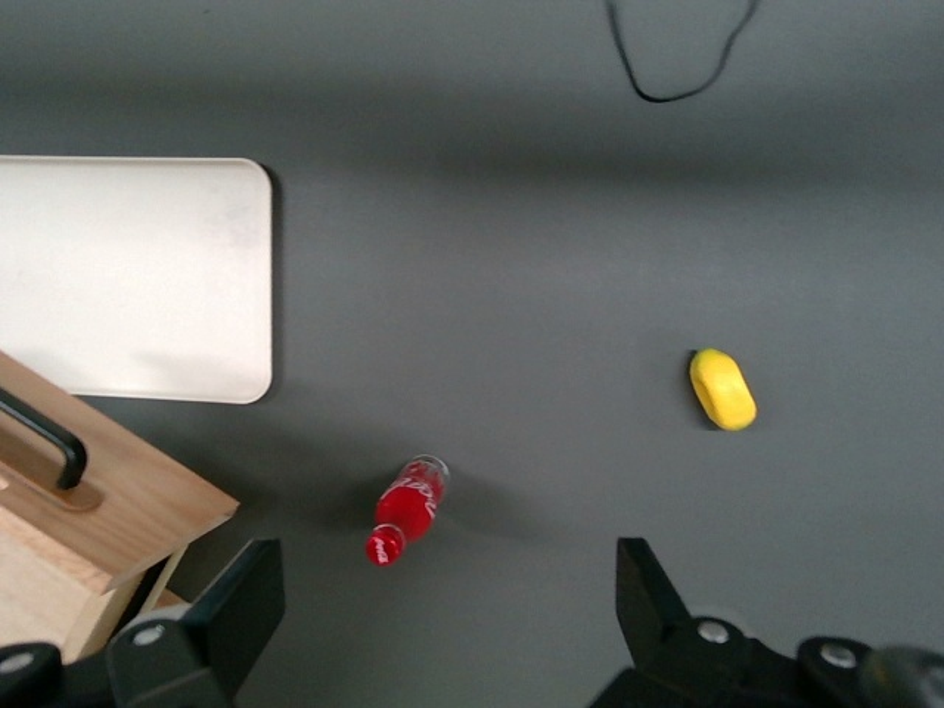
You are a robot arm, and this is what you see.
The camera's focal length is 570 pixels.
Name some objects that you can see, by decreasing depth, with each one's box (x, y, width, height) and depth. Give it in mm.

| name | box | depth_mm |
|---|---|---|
| white tray | [0, 156, 271, 247] | 646 |
| yellow computer mouse | [689, 348, 68, 83] | 553 |
| red soda bottle | [366, 454, 82, 112] | 504 |
| wooden box | [0, 353, 237, 309] | 328 |

